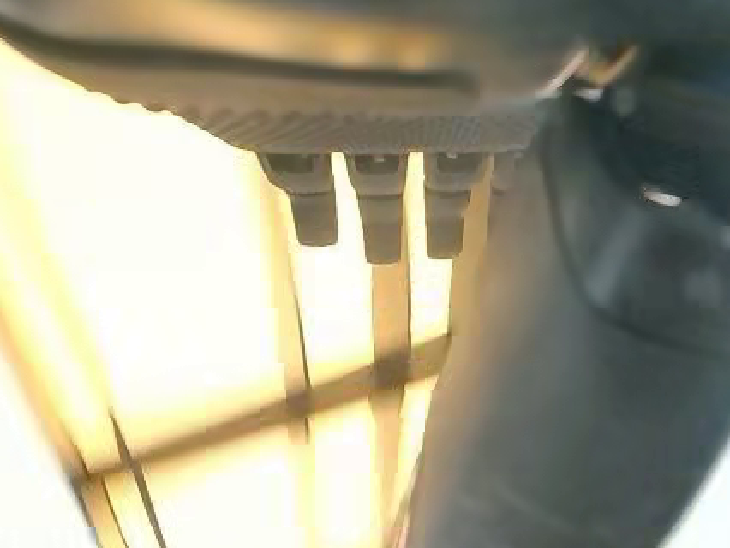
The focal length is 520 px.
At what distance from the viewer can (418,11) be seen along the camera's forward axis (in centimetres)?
4.5

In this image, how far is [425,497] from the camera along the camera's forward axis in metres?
0.070

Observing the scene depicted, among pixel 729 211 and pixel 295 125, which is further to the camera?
pixel 295 125

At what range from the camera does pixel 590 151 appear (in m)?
0.042

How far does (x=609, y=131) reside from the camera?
42 millimetres

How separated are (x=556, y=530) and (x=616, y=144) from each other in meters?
0.043

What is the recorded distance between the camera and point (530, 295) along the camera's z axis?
48 millimetres

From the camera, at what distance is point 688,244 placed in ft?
0.124

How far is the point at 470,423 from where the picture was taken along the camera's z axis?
0.058 meters

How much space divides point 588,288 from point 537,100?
1.9cm

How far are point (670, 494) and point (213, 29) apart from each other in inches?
2.41

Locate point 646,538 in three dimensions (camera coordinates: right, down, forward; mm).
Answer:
(30, 29, 51)

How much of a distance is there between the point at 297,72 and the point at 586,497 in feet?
0.171

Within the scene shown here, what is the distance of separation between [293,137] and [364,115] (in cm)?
1.0

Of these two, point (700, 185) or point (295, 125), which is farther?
point (295, 125)

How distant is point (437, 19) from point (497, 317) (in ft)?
0.091

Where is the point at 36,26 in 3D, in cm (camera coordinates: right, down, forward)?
(-2.7, -2.1, 5.1)

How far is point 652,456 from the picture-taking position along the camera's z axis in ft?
0.152

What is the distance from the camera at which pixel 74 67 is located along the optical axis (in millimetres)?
54

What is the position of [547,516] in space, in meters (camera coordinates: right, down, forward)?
(0.021, 0.028, 0.056)
